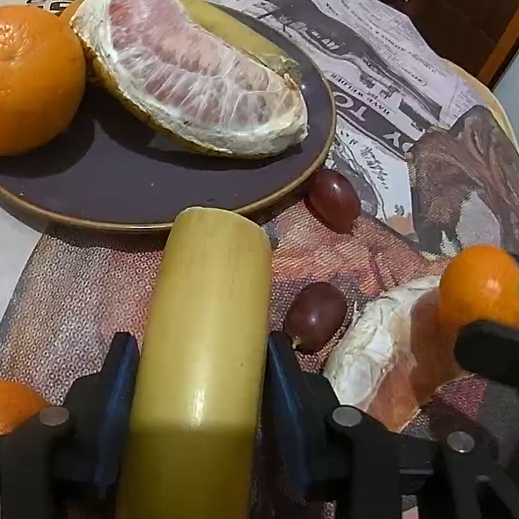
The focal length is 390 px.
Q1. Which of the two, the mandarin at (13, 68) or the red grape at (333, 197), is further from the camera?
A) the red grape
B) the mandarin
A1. A) the red grape

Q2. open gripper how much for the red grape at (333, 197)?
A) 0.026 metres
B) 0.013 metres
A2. A) 0.026 metres

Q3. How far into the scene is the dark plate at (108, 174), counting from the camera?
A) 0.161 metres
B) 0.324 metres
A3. A) 0.161 metres

